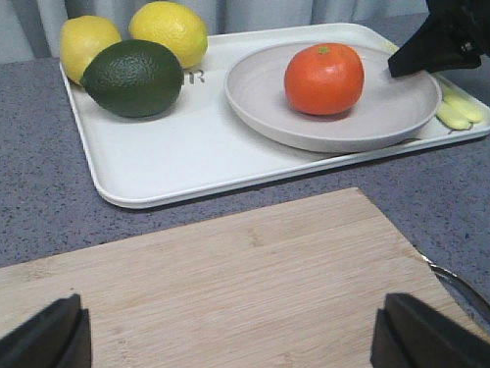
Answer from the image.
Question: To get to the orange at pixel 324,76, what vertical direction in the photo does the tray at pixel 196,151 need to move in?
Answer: up

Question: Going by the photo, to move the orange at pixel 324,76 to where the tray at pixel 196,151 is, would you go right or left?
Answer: left

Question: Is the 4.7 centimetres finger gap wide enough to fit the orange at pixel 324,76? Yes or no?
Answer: no

